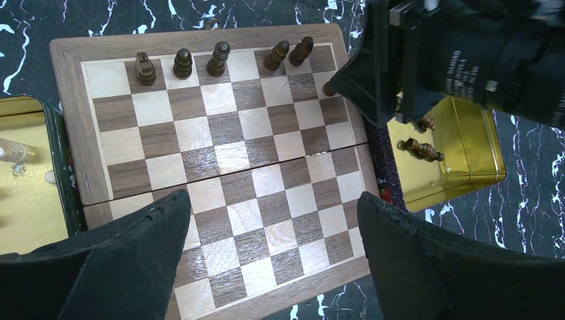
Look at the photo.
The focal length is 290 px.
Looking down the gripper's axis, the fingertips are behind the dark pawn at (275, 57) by 17 centimetres.
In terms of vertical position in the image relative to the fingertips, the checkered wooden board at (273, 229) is further down.
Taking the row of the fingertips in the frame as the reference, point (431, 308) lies below it.
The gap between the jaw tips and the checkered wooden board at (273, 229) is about 15 centimetres.
